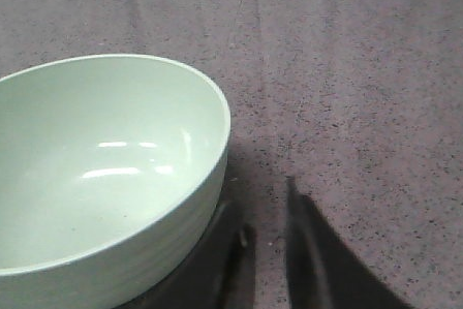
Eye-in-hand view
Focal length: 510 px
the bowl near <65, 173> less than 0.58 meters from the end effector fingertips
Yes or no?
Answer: Yes
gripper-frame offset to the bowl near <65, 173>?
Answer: Left: 0.152 meters, down: 0.119 meters and forward: 0.246 meters
